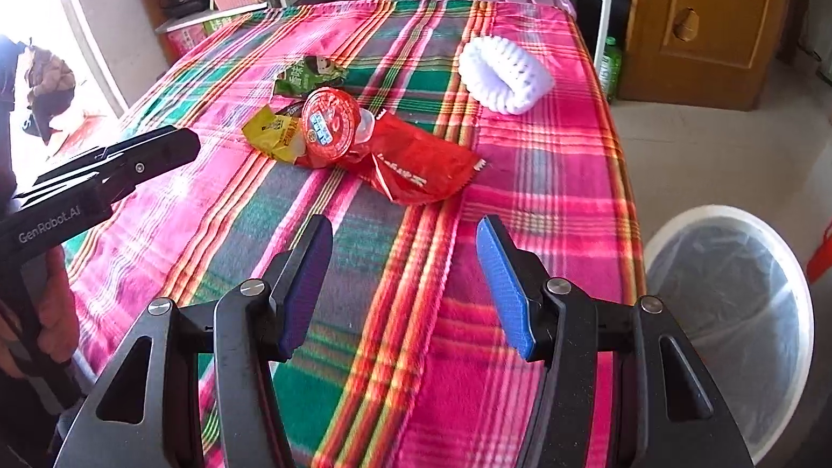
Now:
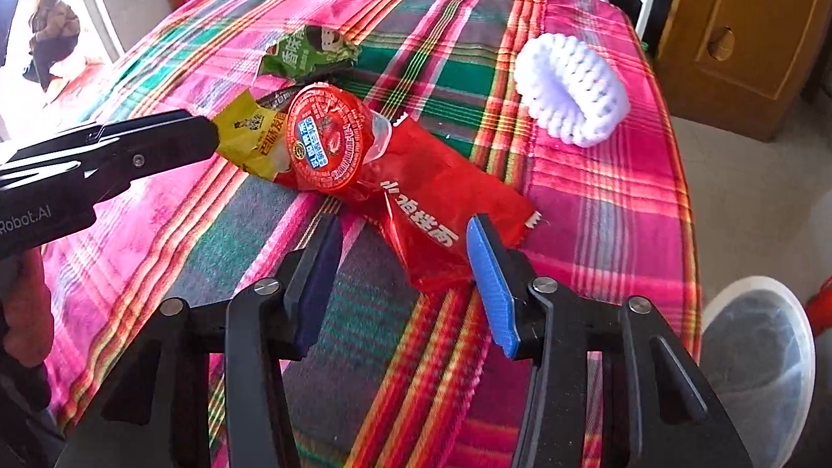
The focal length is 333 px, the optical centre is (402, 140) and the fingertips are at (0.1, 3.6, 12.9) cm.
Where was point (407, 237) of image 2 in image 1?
[388, 177]
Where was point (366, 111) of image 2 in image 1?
[355, 102]
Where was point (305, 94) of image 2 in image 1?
[313, 97]
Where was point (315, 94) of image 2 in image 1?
[320, 95]
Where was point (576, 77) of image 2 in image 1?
[501, 64]
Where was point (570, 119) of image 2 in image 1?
[502, 95]
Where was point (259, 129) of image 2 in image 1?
[281, 128]
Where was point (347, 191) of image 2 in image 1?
[347, 158]
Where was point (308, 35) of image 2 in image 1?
[307, 63]
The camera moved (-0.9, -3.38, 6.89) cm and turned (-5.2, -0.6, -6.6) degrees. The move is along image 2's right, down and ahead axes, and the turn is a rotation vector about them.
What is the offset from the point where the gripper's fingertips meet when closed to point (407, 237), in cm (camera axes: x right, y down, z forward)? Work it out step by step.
Same point in image 1: (388, 177)
Lens distortion: small
Corrected for the turn = (388, 177) rotated by (5.2, 0.6, 6.6) degrees = (389, 145)
Disparity in y = 145 - 237 = -92 px
Pixels from centre = 145 - 140 = 5 px
Depth = (focal length * move down - pixels from centre * move ahead) / disparity = (333 * (-3.38) - 5 * 6.89) / (-92) = (-1125.54 - 34.45) / (-92) = -1159.99 / (-92) = 12.6 cm
Right of the camera = (x - centre x) * depth / focal length = (407 - 402) * 12.6 / 333 = 0.2 cm
Down from the camera = (y - centre y) * depth / focal length = (237 - 140) * 12.6 / 333 = 3.7 cm
Offset = (right, down, depth) - fingertips = (0.2, 3.7, 12.6) - (0.1, 3.6, 12.9) = (0.1, 0.1, -0.3) cm
Would the fingertips close on that exact spot? yes
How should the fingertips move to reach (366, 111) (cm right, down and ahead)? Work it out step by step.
Same point in image 1: (355, 102)
Lens distortion: small
Corrected for the turn = (355, 102) rotated by (5.2, 0.6, 6.6) degrees = (364, 66)
Disparity in y = 66 - 111 = -45 px
Pixels from centre = 66 - 140 = -74 px
Depth = (focal length * move down - pixels from centre * move ahead) / disparity = (333 * (-3.38) - (-74) * 6.89) / (-45) = (-1125.54 - (-509.86)) / (-45) = -615.68 / (-45) = 13.7 cm
Right of the camera = (x - centre x) * depth / focal length = (366 - 402) * 13.7 / 333 = -1.5 cm
Down from the camera = (y - centre y) * depth / focal length = (111 - 140) * 13.7 / 333 = -1.2 cm
Offset = (right, down, depth) - fingertips = (-1.5, -1.2, 13.7) - (0.1, 3.6, 12.9) = (-1.6, -4.8, 0.8) cm
Would the fingertips close on that exact spot? no
